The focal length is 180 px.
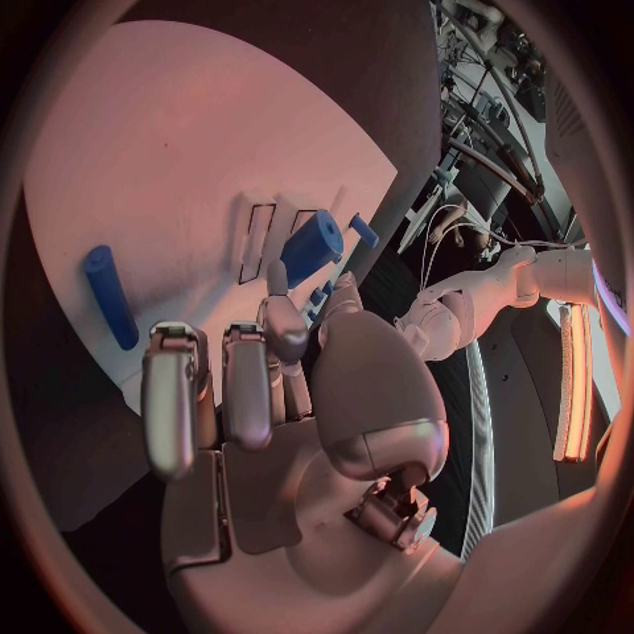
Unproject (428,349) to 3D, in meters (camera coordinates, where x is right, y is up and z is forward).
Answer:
(0.203, -0.046, 0.267)

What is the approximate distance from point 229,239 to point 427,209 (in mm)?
1677

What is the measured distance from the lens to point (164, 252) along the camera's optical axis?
2.94 inches

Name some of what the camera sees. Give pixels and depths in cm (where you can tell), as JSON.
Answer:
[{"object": "blue cylinder", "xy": [312, 245], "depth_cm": 12.0}, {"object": "blue peg", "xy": [110, 296]}]

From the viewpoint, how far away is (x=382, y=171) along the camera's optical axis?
0.206 metres

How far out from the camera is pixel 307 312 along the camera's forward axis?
34.1 cm

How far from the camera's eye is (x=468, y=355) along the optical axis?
2.190m

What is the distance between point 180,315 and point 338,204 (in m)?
0.176

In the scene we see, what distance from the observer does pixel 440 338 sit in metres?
0.253

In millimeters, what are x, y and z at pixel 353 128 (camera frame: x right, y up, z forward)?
(35, 129, 117)

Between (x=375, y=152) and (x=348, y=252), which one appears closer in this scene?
(x=375, y=152)

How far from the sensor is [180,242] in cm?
7.9

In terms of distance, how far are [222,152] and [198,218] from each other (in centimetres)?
3.2

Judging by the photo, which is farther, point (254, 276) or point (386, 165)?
point (386, 165)

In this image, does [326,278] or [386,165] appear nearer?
[386,165]

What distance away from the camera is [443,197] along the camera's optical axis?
1.037 m

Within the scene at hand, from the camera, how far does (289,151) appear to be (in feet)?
0.314

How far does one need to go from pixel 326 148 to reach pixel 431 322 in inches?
10.66
